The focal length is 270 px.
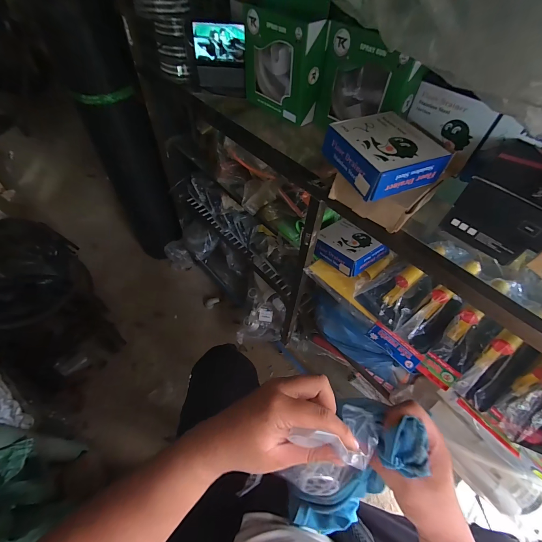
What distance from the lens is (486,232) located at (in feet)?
1.285

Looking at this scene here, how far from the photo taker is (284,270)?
3.134ft

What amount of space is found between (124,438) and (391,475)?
1079 mm

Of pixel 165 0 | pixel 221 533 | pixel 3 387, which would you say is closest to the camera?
pixel 221 533

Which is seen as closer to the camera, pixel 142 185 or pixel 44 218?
pixel 142 185

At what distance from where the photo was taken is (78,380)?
3.801 feet

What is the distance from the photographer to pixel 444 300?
557 millimetres

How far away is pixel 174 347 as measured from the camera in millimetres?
1259

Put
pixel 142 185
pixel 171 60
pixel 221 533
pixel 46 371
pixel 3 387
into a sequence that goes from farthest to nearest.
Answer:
pixel 142 185 > pixel 46 371 > pixel 3 387 > pixel 171 60 > pixel 221 533

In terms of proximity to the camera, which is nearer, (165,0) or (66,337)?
(165,0)

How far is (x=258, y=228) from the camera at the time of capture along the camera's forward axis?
0.998 m

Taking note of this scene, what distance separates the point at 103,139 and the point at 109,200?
64.9 centimetres

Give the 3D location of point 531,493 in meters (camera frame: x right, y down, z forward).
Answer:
(0.545, 0.466, 0.570)

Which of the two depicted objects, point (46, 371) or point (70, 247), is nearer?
point (46, 371)

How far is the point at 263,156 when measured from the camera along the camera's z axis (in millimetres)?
584

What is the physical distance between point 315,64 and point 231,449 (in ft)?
2.144

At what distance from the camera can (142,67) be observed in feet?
2.664

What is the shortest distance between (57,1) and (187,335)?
1.212m

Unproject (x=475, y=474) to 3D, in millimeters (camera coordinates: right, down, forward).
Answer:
(456, 453, 607)

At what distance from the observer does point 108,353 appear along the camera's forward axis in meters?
1.247

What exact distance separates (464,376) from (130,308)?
130.5cm

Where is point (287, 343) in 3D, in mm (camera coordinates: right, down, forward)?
(66, 285, 1075)

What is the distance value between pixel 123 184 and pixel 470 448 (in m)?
1.487
